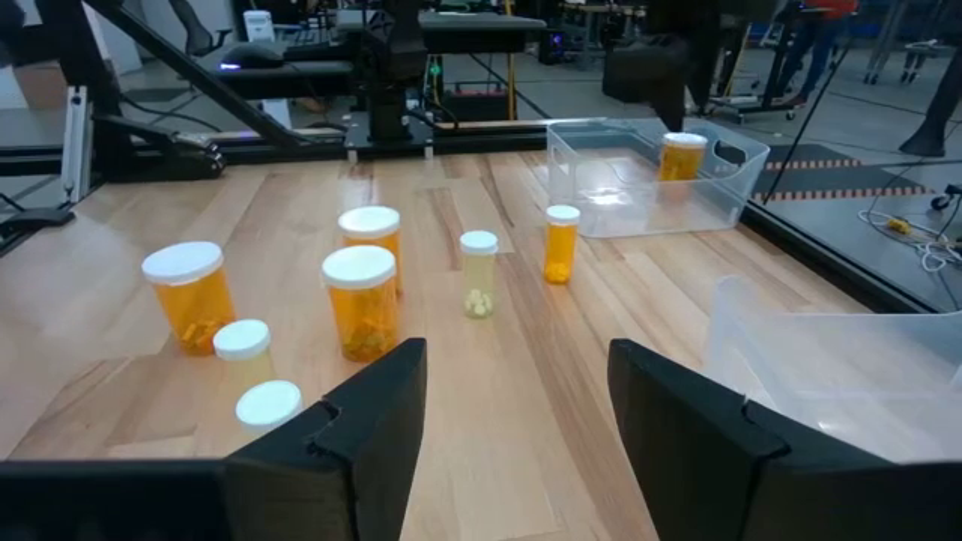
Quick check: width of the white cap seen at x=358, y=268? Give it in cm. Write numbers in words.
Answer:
Five centimetres
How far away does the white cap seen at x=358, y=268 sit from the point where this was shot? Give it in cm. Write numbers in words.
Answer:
Thirty centimetres
